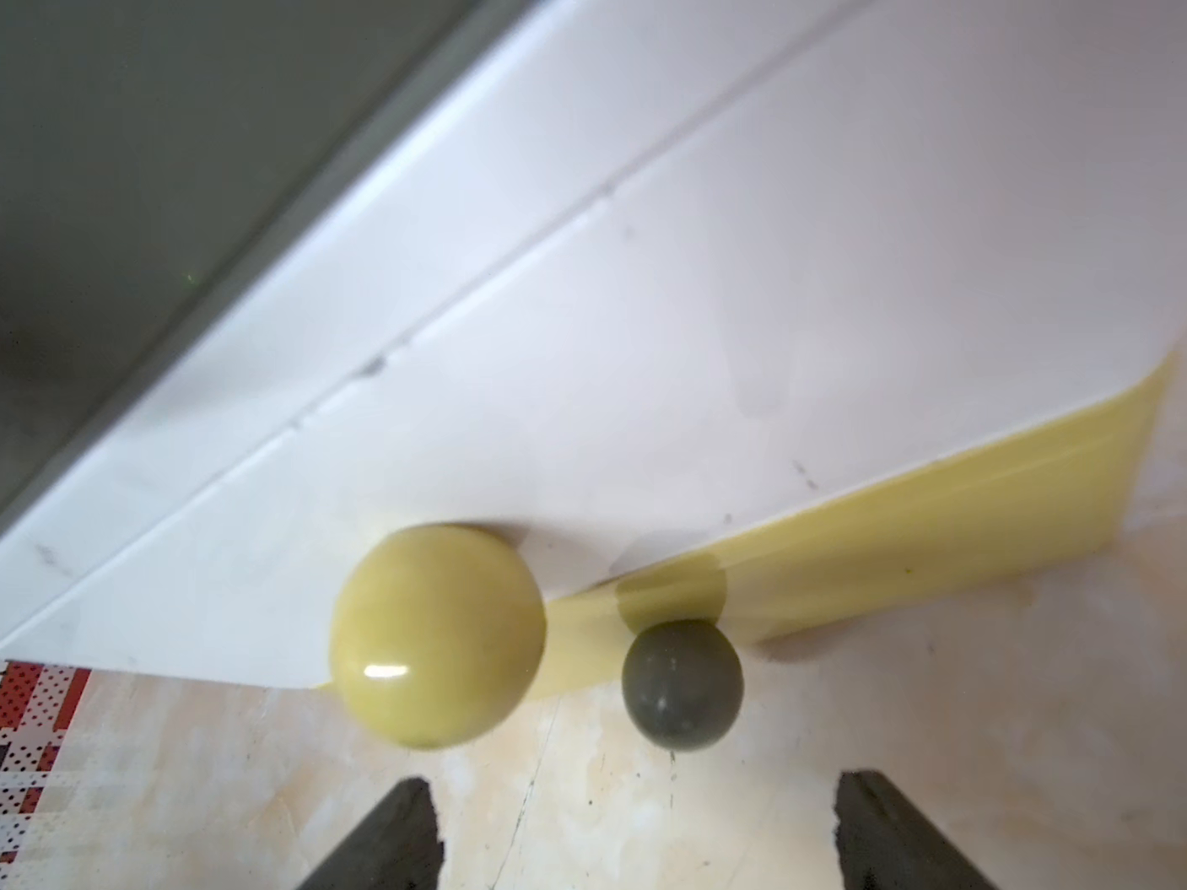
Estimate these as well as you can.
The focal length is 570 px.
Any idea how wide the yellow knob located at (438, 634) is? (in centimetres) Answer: 2.9
